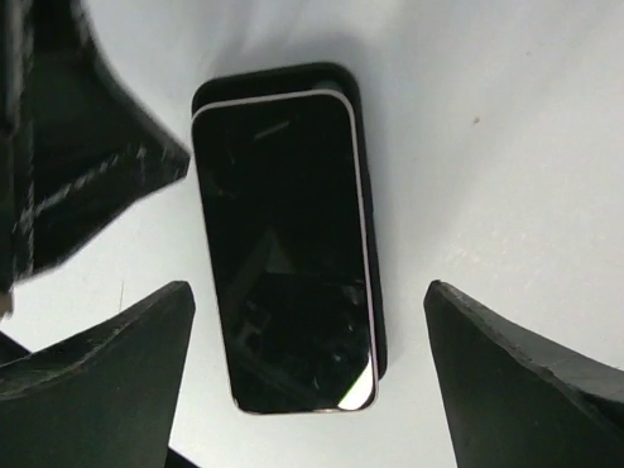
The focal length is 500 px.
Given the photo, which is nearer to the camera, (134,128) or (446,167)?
(134,128)

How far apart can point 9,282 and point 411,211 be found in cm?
15.9

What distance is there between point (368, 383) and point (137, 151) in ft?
0.47

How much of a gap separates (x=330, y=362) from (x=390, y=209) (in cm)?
7.6

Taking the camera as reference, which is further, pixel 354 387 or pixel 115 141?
pixel 354 387

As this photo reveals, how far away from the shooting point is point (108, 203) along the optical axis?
0.537 ft

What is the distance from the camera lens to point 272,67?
22.0cm

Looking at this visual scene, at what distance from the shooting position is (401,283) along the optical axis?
0.23 metres

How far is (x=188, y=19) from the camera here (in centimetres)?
22.2

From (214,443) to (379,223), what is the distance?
0.15 m

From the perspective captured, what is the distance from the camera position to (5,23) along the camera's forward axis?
0.307 feet

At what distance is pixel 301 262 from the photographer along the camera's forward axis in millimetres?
222

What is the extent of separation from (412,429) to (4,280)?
20.1 cm

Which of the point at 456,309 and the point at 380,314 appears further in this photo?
the point at 380,314

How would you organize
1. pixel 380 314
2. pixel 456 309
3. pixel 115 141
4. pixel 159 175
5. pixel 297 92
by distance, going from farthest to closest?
pixel 380 314 → pixel 297 92 → pixel 159 175 → pixel 115 141 → pixel 456 309

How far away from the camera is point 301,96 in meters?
0.21

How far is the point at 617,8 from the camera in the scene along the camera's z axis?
191 millimetres

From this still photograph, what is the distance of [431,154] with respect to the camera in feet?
0.71

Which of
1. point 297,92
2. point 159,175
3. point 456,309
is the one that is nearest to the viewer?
point 456,309

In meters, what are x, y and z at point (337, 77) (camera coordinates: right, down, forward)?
(0.011, -0.066, 0.210)

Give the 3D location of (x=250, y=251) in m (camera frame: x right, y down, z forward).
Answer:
(-0.028, 0.008, 0.228)

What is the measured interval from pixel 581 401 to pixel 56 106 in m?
0.13

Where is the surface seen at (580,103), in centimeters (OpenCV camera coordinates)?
(11.0, -5.4, 20.1)
